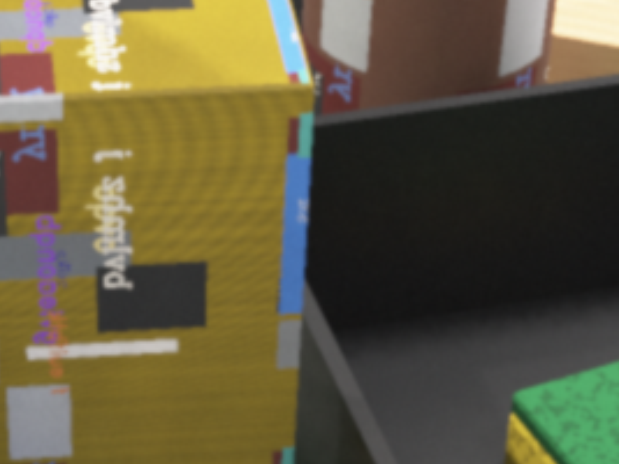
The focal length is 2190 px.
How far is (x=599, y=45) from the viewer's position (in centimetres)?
69.3

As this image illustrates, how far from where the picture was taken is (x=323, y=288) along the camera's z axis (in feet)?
2.013

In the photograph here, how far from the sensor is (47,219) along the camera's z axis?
1.230ft

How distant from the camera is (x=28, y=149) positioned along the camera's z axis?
0.366m

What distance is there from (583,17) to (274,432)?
1.063 ft

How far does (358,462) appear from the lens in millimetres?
488

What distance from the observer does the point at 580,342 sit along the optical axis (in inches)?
24.65

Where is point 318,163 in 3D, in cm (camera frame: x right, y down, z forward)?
(0.2, -1.8, 58.7)

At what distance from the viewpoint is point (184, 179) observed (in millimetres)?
374

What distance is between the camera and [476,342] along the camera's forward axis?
0.624 meters

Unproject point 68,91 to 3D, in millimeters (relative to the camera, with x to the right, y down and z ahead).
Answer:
(-40, -23, 361)
